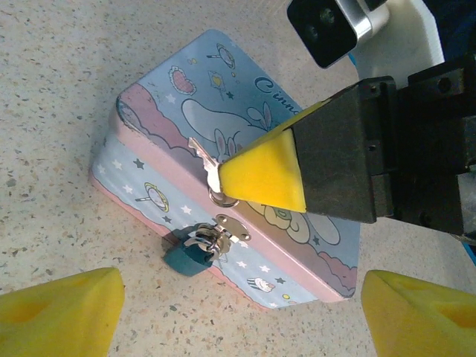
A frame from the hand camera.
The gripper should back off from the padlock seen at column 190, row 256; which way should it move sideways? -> Right
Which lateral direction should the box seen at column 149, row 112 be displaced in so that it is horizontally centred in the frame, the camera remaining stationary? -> Right
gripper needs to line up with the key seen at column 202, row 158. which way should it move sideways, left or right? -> Left
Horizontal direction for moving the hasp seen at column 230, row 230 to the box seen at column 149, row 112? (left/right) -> Left
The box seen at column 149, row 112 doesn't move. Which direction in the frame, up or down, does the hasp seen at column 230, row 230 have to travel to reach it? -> Up
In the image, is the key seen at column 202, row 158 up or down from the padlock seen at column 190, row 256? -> Up
